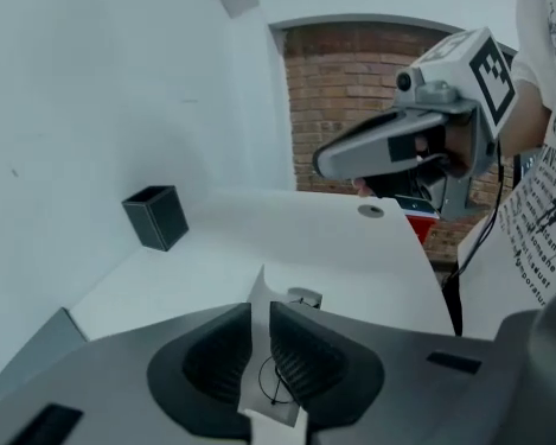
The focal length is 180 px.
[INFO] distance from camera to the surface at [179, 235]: 39 centimetres.
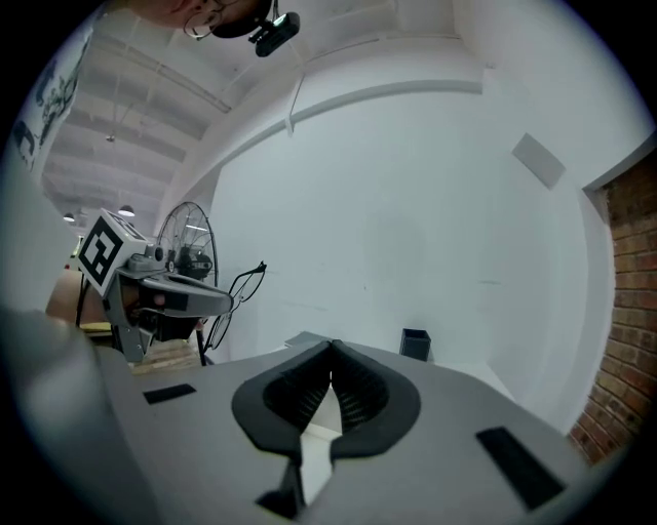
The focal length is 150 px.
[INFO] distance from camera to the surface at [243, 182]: 113 centimetres.
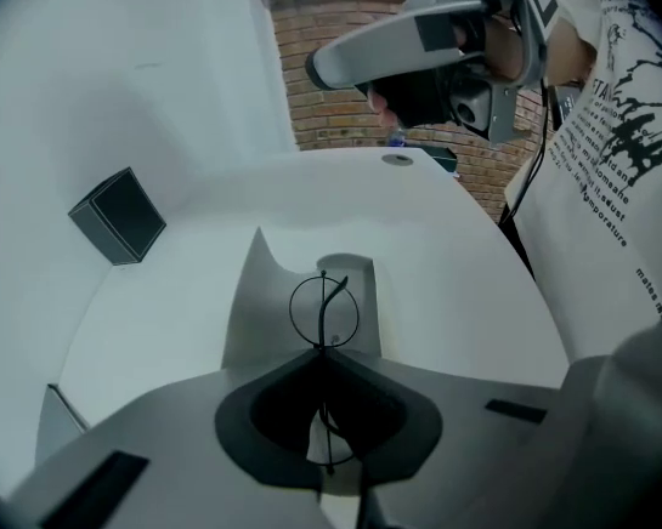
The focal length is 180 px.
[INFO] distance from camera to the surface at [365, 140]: 88 centimetres.
